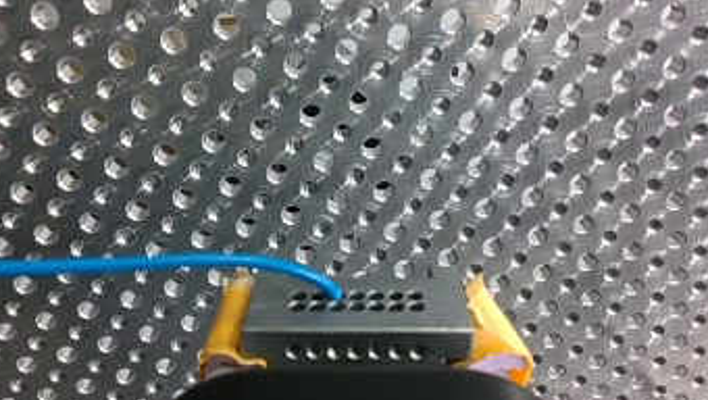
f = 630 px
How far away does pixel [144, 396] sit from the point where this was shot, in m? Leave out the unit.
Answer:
0.302
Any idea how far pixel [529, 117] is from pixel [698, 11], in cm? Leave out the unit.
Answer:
7.0
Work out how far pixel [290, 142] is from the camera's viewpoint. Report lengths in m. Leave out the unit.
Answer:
0.252
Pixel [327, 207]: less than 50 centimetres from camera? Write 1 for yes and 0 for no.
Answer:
1
